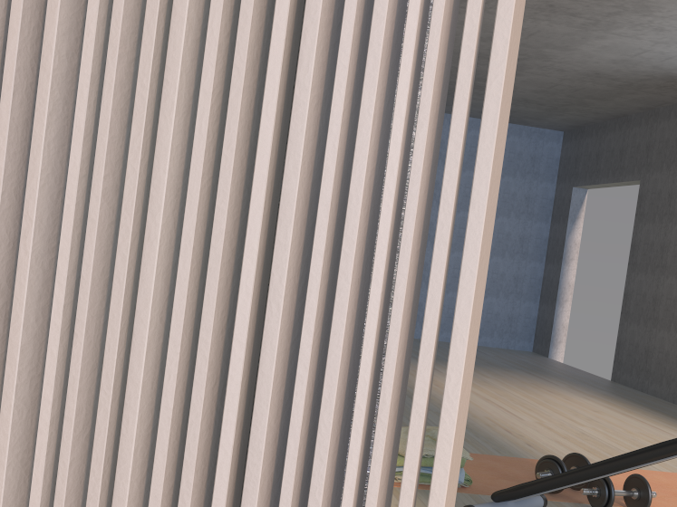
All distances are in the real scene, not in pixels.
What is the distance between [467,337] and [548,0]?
16.6ft

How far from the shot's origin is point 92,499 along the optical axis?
70cm

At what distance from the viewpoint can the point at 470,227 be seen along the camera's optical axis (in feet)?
2.51

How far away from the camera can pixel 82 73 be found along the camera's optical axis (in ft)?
2.27

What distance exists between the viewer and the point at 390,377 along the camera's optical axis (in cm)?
75

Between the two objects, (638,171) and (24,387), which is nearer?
(24,387)

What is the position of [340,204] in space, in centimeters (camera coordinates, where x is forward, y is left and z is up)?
(77, 0, 5)

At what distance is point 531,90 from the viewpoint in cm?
809

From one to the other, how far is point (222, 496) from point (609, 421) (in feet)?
18.6

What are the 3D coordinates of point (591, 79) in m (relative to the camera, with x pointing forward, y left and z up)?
(7.32, -2.24, 1.55)

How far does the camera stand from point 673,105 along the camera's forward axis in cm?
793

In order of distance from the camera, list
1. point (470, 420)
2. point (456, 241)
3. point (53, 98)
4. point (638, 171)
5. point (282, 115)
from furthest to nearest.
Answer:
point (456, 241)
point (638, 171)
point (470, 420)
point (282, 115)
point (53, 98)

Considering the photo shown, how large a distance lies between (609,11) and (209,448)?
17.6 feet

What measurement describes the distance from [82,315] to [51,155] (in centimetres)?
14

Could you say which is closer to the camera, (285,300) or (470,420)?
(285,300)

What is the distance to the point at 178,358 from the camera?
2.34ft

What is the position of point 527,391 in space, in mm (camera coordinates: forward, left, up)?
(6821, -1585, -1161)

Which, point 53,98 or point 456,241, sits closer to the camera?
point 53,98

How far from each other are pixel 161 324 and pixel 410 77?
0.32 meters

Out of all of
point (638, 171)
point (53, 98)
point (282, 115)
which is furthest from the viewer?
point (638, 171)

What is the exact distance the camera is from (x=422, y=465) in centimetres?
355

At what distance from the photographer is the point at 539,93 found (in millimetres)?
8166

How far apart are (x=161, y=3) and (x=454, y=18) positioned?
0.92ft
